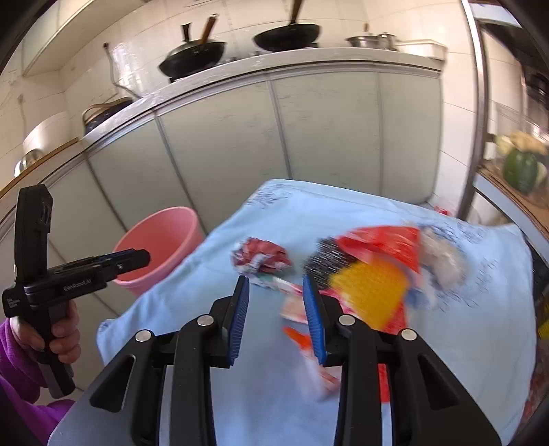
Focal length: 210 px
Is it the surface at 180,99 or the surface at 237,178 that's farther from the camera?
surface at 237,178
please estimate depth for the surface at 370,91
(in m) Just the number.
0.595
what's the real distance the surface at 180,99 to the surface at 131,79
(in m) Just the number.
0.791
